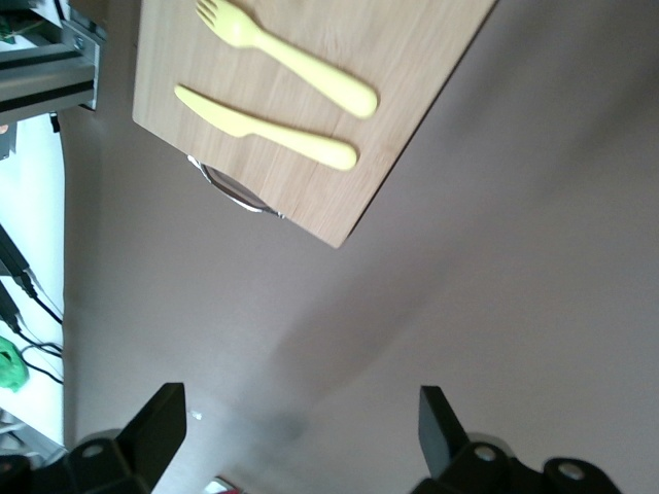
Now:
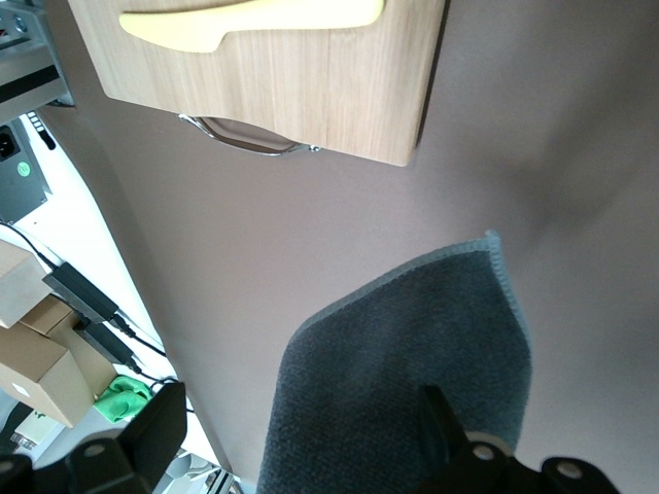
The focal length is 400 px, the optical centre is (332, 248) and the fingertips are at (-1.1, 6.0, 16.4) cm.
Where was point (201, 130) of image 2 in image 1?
[200, 170]
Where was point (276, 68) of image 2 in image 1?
[276, 164]
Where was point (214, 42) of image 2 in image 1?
[240, 133]
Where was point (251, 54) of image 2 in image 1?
[262, 149]
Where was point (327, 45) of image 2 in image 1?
[314, 167]
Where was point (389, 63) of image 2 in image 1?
[348, 191]
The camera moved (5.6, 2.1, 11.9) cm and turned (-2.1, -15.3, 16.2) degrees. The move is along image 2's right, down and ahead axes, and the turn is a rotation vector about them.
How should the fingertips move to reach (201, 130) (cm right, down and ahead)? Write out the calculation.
In image 1: (200, 170)
Lens distortion: small
With the camera's turn undone = (200, 170) rotated by (2.1, 15.3, -16.2) degrees = (292, 183)
Parallax in x = 292 - 201 = 91 px
Pixels from centre = 292 - 332 = -40 px
Depth = (focal length * move right - pixels from centre * move ahead) / parallax = (400 * 5.6 - (-40) * 11.9) / 91 = (2240 - (-476)) / 91 = 2716 / 91 = 29.8 cm
Right of the camera = (x - centre x) * depth / focal length = (201 - 332) * 29.8 / 400 = -9.8 cm
Down from the camera = (y - centre y) * depth / focal length = (130 - 248) * 29.8 / 400 = -8.8 cm
From the fingertips = (right, down, depth) - fingertips = (-9.8, -8.8, 29.8) - (-1.1, 6.0, 16.4) = (-8.7, -14.8, 13.4) cm
Between the fingers? no
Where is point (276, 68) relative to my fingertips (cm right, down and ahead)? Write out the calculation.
In image 1: (276, 164)
Lens distortion: small
With the camera's turn undone = (276, 164) rotated by (2.1, 15.3, -16.2) degrees = (359, 153)
Parallax in y = 153 - 68 = 85 px
Pixels from centre = 153 - 248 = -95 px
Depth = (focal length * move down - pixels from centre * move ahead) / parallax = (400 * 2.1 - (-95) * 11.9) / 85 = (840 - (-1130.5)) / 85 = 1970.5 / 85 = 23.2 cm
Right of the camera = (x - centre x) * depth / focal length = (276 - 332) * 23.2 / 400 = -3.2 cm
Down from the camera = (y - centre y) * depth / focal length = (68 - 248) * 23.2 / 400 = -10.4 cm
From the fingertips = (right, down, depth) - fingertips = (-3.2, -10.4, 23.2) - (-1.1, 6.0, 16.4) = (-2.1, -16.4, 6.8) cm
Between the fingers? no
